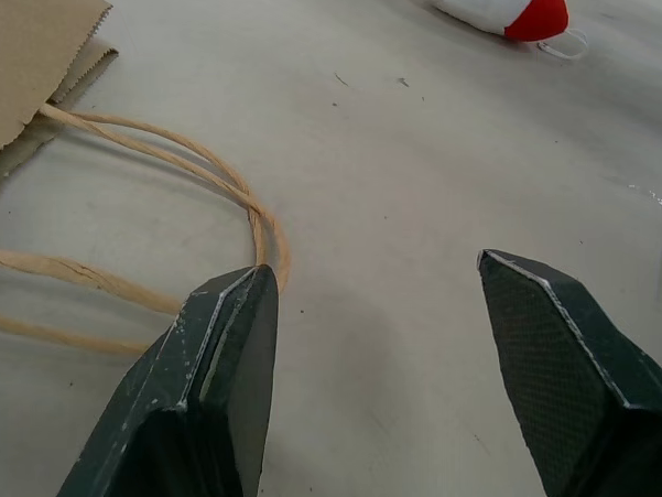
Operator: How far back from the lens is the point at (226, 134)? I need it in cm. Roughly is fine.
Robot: Around 17 cm.
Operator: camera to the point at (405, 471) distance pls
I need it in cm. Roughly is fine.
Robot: Around 11 cm.
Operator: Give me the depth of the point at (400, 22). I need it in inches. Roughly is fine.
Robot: Around 11 in.
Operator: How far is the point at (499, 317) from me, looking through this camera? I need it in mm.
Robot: Around 93 mm.
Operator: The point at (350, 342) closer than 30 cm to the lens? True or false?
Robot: True.
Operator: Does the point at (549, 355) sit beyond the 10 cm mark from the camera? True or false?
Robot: False.
